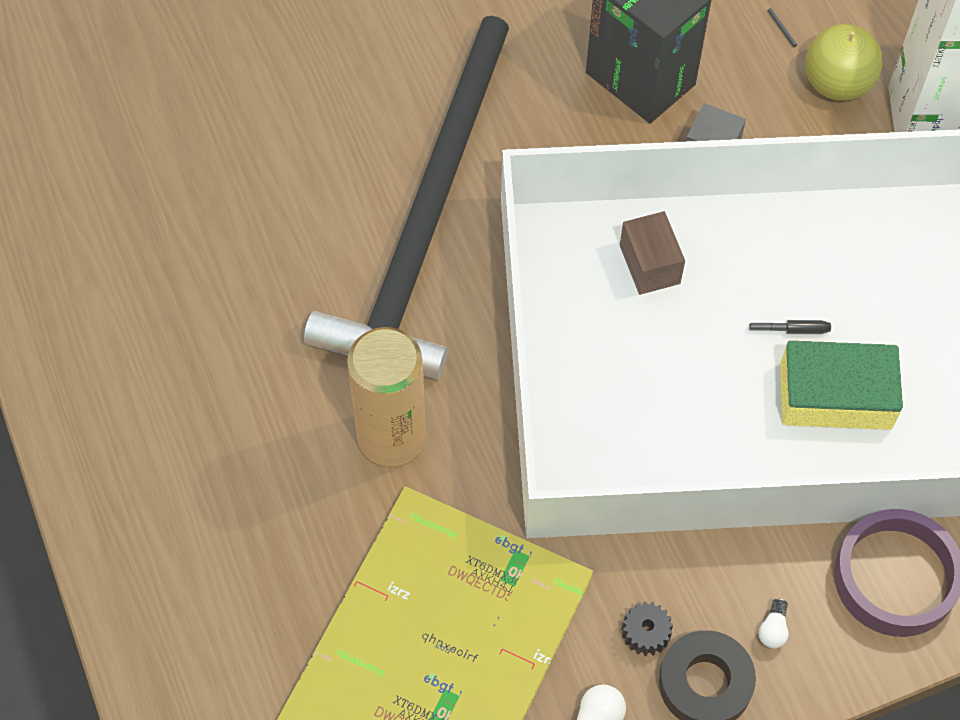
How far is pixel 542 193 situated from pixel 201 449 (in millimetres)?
347

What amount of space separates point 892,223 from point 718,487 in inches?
12.78

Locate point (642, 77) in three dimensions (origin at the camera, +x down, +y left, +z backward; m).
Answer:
(-0.233, -0.134, -1.483)

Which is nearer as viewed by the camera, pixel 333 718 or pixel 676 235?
pixel 333 718

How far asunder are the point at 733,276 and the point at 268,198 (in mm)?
388

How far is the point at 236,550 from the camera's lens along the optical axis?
1.34 meters

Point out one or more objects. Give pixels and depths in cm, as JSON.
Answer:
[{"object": "hammer", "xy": [423, 210], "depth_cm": 145.3}]

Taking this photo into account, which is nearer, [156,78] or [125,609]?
[125,609]

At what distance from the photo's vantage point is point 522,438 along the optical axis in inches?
52.45

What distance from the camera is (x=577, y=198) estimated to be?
58.29 inches

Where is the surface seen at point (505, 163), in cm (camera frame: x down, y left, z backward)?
(-15.5, -2.0, -141.5)

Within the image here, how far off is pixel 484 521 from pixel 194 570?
21.9 cm

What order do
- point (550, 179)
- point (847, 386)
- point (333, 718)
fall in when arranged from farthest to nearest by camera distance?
1. point (550, 179)
2. point (847, 386)
3. point (333, 718)

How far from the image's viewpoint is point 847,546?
132.2 centimetres

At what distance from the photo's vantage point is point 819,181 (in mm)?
1479

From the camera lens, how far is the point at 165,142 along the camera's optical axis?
4.963 feet

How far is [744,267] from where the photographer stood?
145.6 centimetres

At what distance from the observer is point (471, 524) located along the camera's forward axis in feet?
4.40
